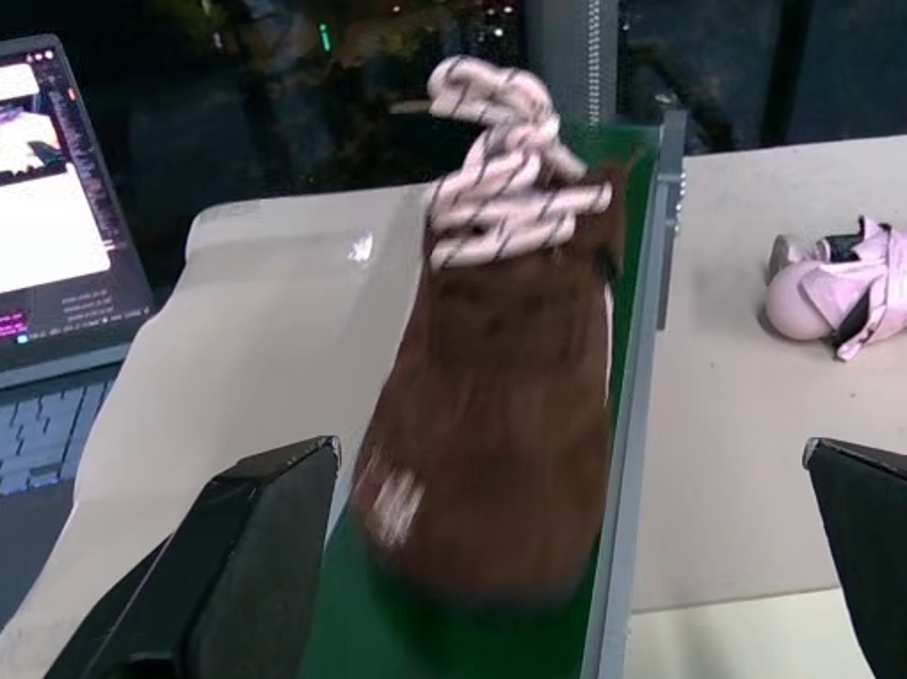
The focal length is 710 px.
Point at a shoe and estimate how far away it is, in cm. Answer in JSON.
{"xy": [488, 443], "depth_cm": 17.2}
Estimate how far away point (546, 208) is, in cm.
19.4
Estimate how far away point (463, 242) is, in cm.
19.7
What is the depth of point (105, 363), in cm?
49.1
